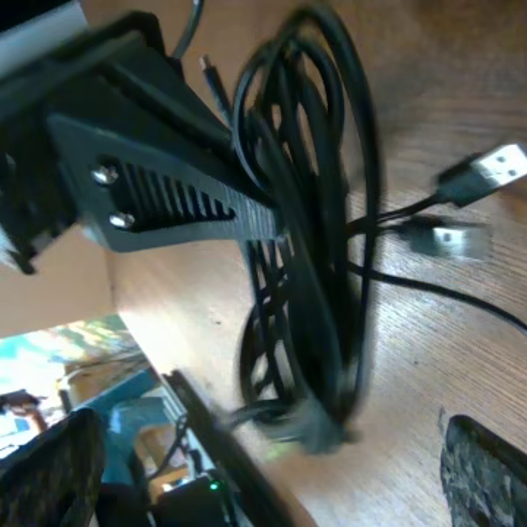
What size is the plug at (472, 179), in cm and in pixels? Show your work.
Physical size: about 4.1 cm
Edges: (437, 197), (525, 153)
Apparent size = sqrt((525 - 437)^2 + (197 - 153)^2) = 98 px
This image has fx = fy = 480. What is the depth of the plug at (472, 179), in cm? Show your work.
Depth = focal length * physical size / apparent size = 480 * 4.1 / 98 = 20.1 cm
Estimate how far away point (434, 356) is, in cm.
22.9
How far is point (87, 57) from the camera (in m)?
0.16
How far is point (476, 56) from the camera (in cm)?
18.0
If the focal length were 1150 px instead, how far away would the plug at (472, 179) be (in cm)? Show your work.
Depth = focal length * physical size / apparent size = 1150 * 4.1 / 98 = 48.1 cm
